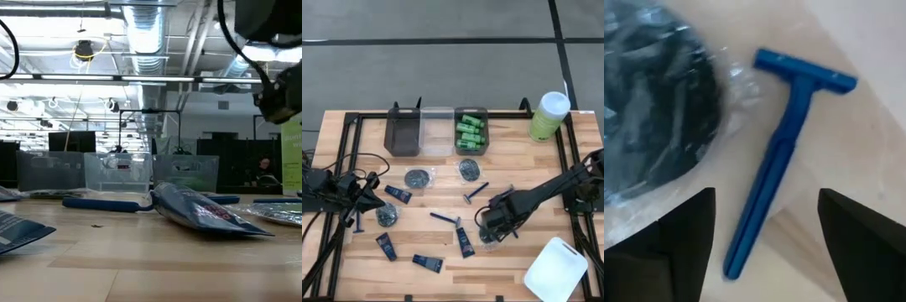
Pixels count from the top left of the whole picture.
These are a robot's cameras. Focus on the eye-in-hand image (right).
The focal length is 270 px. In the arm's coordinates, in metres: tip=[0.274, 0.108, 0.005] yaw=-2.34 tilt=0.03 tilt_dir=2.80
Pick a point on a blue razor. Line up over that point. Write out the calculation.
Blue razor: at (785, 151)
Spot straight below the gripper: (766, 188)
Error right in the image ≈ 0.007 m
Error up in the image ≈ 0.017 m
Image right, in the arm's axes = (cos(yaw), sin(yaw)) = (cos(-2.34), sin(-2.34)) = (-0.696, -0.718)
Image up, in the arm's axes = (-sin(yaw), cos(yaw)) = (0.718, -0.696)
Move = error right × image right + error up × image up = 0.007 × (-0.696, -0.718) + 0.017 × (0.718, -0.696) = (0.007, -0.017) m
Target = tip + move = (0.274, 0.108) + (0.007, -0.017) = (0.281, 0.091) m
Length of the move = √(0.007² + (-0.017)²) = 0.018 m
Lined up before moving (within 0.02 m)? 0.018 < 0.02, so yes
